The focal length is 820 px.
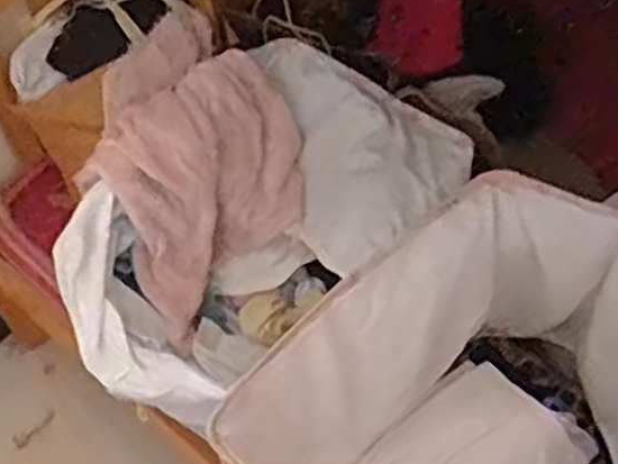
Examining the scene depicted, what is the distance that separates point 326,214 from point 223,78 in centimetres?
27.5

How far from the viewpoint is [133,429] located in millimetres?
1878

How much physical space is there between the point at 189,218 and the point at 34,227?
488 millimetres

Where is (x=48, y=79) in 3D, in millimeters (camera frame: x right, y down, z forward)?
(-437, -254, 1403)

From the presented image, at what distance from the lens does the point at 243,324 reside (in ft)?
4.25

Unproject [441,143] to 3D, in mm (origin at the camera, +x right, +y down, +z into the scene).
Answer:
(197, -130, 1242)

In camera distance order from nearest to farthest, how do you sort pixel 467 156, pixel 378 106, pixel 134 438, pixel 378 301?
pixel 378 301 < pixel 467 156 < pixel 378 106 < pixel 134 438

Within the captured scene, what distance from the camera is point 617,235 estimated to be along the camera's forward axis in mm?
987

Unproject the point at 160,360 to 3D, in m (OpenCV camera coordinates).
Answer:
(-0.195, 0.168, 1.059)

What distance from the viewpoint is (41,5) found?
1508 mm

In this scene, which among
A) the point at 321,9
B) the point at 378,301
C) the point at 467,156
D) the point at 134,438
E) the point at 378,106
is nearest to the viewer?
the point at 378,301

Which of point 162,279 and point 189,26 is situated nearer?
point 162,279

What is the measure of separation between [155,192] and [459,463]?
1.928 feet

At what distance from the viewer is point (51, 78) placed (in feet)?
4.62

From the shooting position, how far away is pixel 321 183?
51.42 inches

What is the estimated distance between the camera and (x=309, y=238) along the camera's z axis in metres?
1.27

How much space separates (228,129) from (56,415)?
3.063 feet

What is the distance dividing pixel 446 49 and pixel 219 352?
2.297 feet

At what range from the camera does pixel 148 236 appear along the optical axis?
124.4cm

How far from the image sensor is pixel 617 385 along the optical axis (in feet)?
3.45

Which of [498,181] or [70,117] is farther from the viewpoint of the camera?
[70,117]

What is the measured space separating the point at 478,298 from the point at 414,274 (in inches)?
4.05

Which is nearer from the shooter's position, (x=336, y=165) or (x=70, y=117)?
(x=336, y=165)
